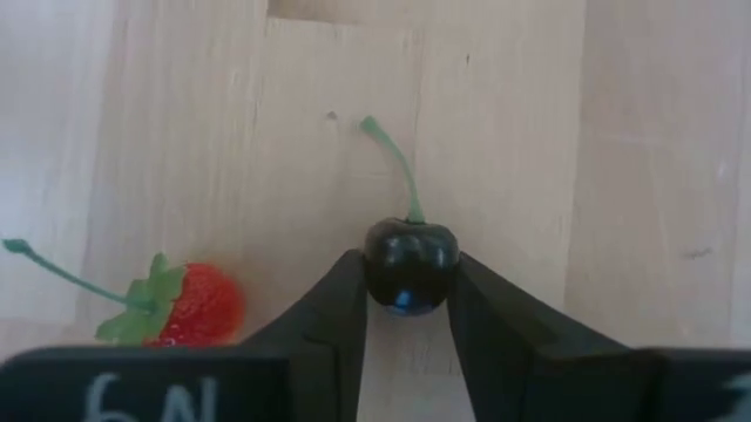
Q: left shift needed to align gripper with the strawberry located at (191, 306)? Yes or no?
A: Yes.
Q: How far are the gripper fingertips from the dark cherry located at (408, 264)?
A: 17mm.
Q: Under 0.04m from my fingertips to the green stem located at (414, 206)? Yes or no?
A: Yes.
